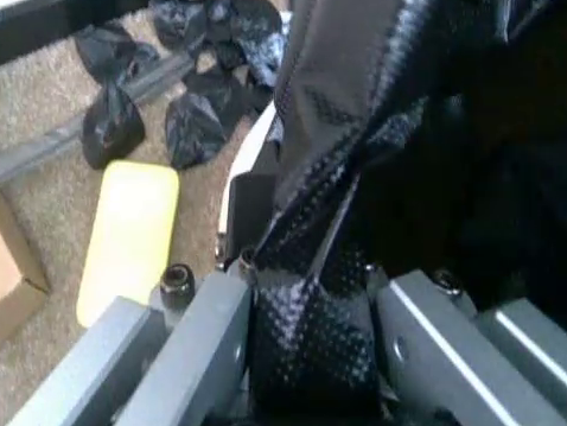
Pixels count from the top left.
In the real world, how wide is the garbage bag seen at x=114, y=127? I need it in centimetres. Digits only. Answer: 5.4
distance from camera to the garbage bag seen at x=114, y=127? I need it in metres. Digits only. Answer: 0.358
